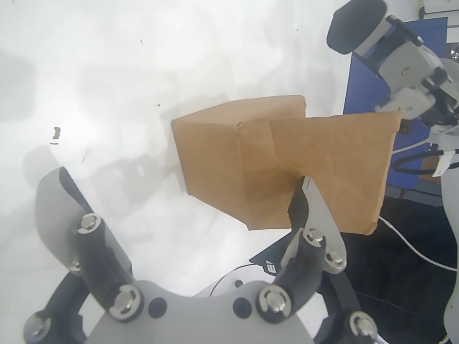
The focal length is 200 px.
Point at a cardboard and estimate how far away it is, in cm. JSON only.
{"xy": [245, 154], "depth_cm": 11.9}
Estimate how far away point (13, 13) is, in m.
0.100
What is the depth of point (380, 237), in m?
0.564
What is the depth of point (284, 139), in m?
0.114
